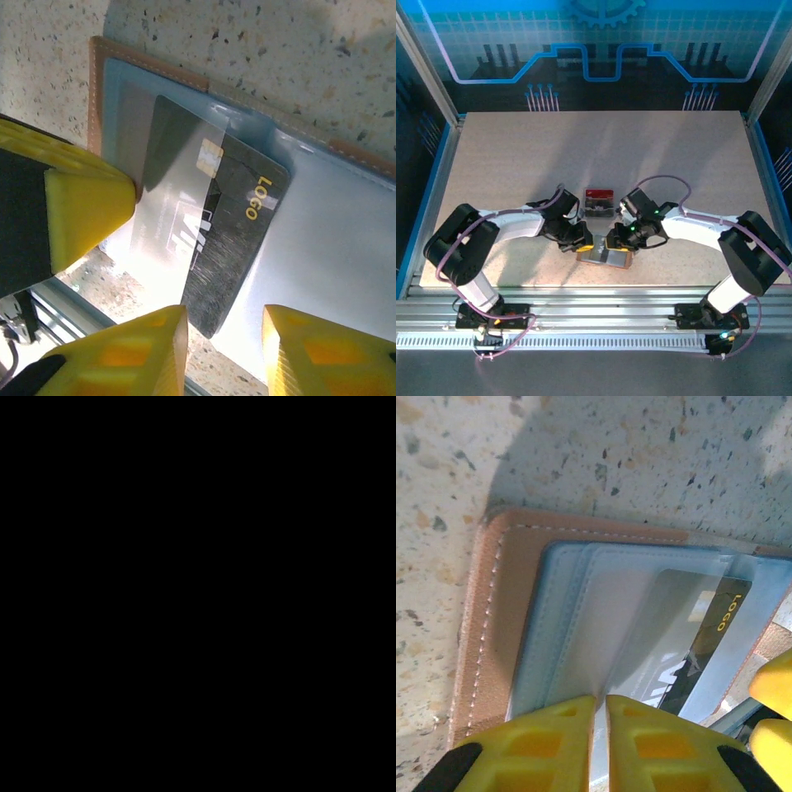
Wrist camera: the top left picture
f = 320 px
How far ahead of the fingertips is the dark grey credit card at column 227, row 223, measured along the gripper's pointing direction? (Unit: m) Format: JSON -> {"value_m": 0.025}
